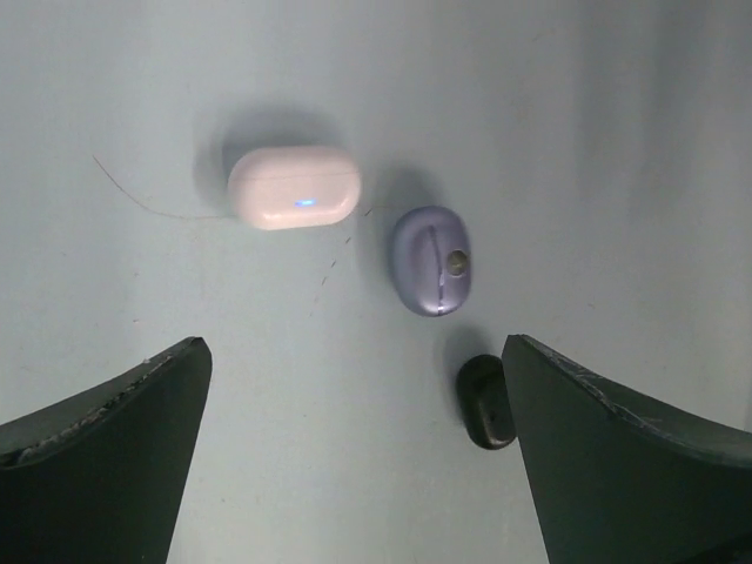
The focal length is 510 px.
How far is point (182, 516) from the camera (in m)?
0.274
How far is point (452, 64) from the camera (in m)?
0.292
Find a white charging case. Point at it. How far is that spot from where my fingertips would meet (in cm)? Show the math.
Where the fingertips would meet: at (356, 347), depth ≈ 14.9 cm
White charging case: at (294, 185), depth ≈ 24.2 cm
Forward = object depth - fingertip depth = 24.2 - 14.9 = 9.3 cm
Right of the fingertips ≈ -3.1 cm
Down from the fingertips ≈ -6.6 cm
Total distance = √(forward² + right² + down²) = √(9.3² + (-3.1)² + (-6.6)²) = 11.8 cm
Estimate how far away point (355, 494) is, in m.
0.317
